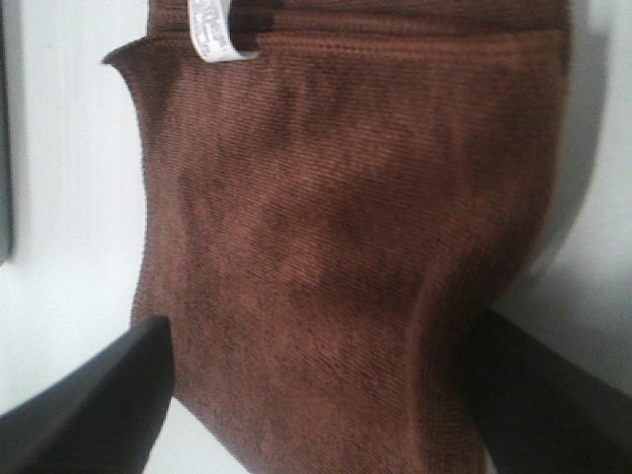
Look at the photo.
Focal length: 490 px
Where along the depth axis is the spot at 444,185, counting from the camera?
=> 10.0 centimeters
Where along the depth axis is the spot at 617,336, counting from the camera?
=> 8.9 centimeters
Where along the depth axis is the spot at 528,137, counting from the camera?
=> 9.0 centimeters
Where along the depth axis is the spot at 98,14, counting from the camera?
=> 20.0 centimeters
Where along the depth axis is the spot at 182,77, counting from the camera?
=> 15.6 centimeters
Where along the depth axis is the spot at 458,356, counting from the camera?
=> 10.8 centimeters
